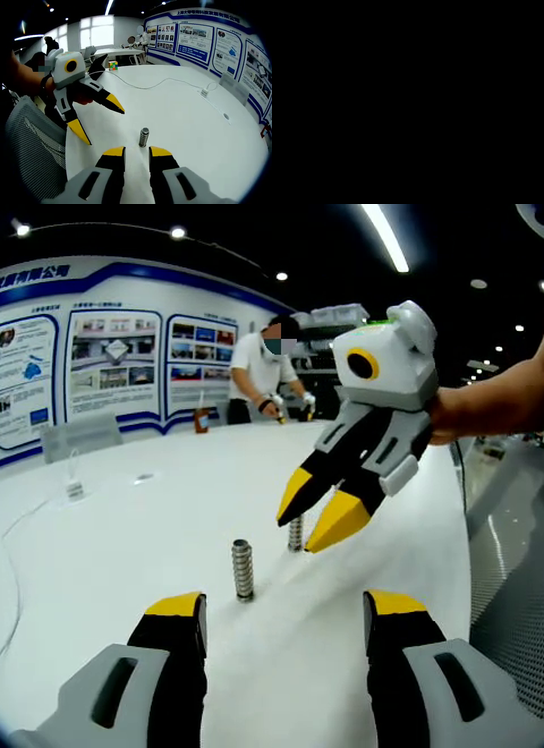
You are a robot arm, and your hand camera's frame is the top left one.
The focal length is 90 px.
Q: is the camera less than 8 centimeters away from the spring @ <144, 136>
1. No 2. Yes
A: 1. No
Q: is the camera less than 100 centimeters away from the colour cube @ <113, 64>
1. No 2. Yes
A: 2. Yes
Q: is the camera less than 8 centimeters away from the point at <203, 136>
1. Yes 2. No
A: 2. No
